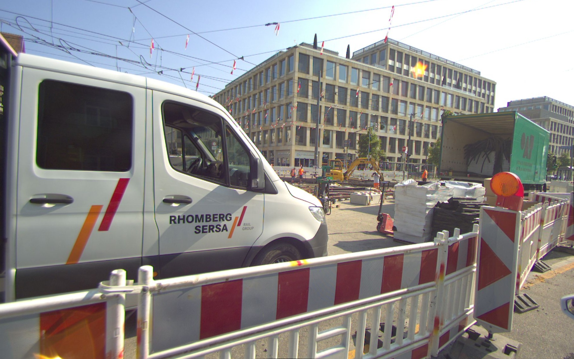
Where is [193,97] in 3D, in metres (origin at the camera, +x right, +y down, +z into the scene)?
(-0.90, -0.76, 2.76)

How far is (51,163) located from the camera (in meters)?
2.18

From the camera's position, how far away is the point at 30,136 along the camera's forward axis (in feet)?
6.80

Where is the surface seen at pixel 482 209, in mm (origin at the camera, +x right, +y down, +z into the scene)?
(1853, 253, 2818)

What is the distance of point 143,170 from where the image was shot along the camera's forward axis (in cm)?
248

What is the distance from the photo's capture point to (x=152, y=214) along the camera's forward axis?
2.53m

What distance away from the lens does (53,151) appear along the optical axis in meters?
2.09

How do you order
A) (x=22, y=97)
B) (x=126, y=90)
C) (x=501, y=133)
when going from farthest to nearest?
(x=501, y=133)
(x=126, y=90)
(x=22, y=97)

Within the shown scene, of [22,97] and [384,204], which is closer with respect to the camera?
[22,97]

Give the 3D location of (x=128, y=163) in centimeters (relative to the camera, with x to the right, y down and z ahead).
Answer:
(-133, -15, 243)

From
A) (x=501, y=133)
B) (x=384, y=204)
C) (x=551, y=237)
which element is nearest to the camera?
(x=551, y=237)

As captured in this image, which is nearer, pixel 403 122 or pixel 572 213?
pixel 572 213

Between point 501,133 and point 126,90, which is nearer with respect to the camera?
point 126,90

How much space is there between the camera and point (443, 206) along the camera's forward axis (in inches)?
233

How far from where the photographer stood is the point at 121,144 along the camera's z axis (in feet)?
7.96

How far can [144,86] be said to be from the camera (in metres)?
2.51

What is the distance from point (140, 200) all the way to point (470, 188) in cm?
681

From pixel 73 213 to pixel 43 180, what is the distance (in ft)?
0.99

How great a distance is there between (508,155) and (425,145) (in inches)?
2344

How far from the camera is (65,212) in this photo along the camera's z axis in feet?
7.21

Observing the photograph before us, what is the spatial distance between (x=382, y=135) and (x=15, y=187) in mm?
60463

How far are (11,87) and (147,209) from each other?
1222 millimetres

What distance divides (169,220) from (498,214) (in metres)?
2.88
